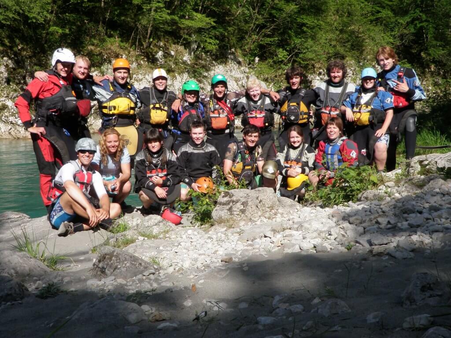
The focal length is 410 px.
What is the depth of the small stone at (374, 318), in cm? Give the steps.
Edges: (366, 318), (382, 316)
True span ~ 8.9 cm
Apparent span = sqrt((382 - 366)**2 + (318 - 316)**2) = 16 px
Distance from the camera = focal length * true span / apparent span = 410 * 8.9 / 16 = 228.1 cm
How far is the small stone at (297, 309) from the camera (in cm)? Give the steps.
Edges: (288, 308), (303, 308)
True span ~ 9.8 cm
Apparent span = 303 - 288 = 15 px
Distance from the camera = focal length * true span / apparent span = 410 * 9.8 / 15 = 267.9 cm
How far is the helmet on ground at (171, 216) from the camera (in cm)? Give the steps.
Edges: (161, 211), (181, 220)
True span ~ 29.9 cm
Apparent span = sqrt((181 - 161)**2 + (220 - 211)**2) = 22 px
Distance from the camera = focal length * true span / apparent span = 410 * 29.9 / 22 = 557.2 cm
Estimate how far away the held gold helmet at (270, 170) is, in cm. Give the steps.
Edges: (270, 159), (270, 179)
True span ~ 29.2 cm
Apparent span = 179 - 159 = 20 px
Distance from the camera = focal length * true span / apparent span = 410 * 29.2 / 20 = 598.6 cm
